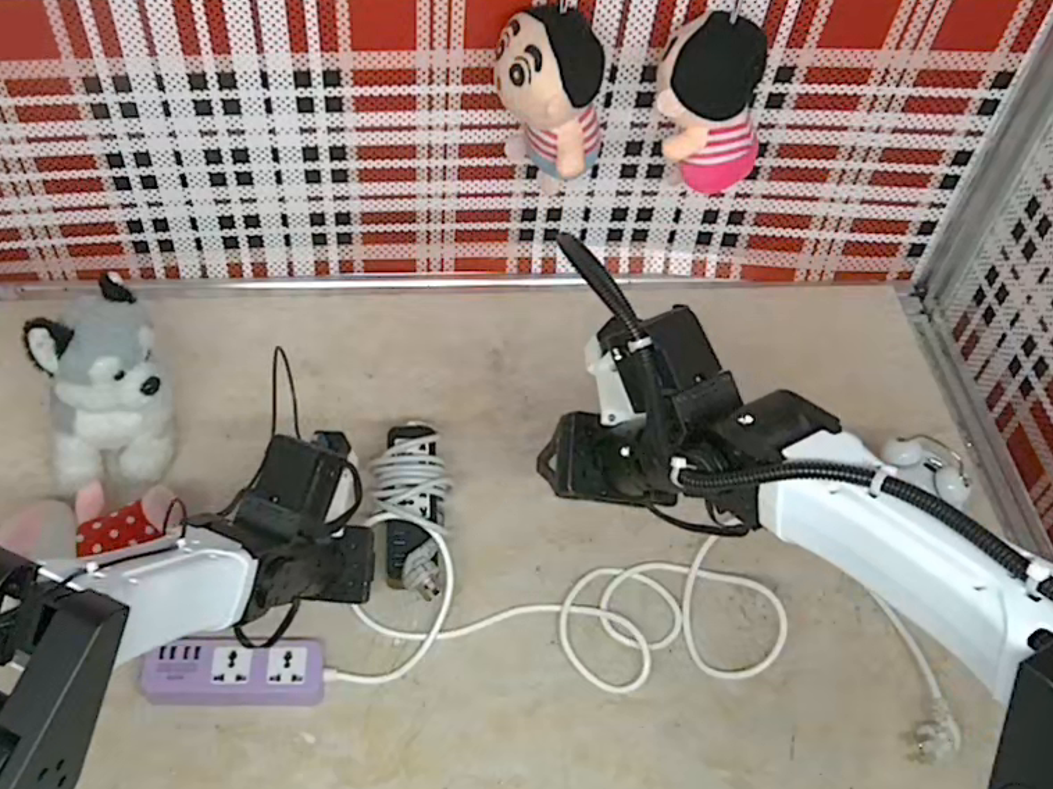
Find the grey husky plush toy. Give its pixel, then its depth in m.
(111, 429), 0.997 m
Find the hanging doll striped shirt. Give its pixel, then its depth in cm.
(549, 61), 92.9 cm
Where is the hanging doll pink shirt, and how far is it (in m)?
(706, 115), 0.985 m
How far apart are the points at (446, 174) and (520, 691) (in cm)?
58.8
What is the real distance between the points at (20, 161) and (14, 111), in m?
0.071
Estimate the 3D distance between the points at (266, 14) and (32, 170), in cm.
33.9
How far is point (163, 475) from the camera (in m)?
1.056
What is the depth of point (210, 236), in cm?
124.4
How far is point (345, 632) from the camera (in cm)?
95.0
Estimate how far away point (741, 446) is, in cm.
61.5
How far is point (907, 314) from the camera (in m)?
1.226
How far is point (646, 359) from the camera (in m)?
0.679
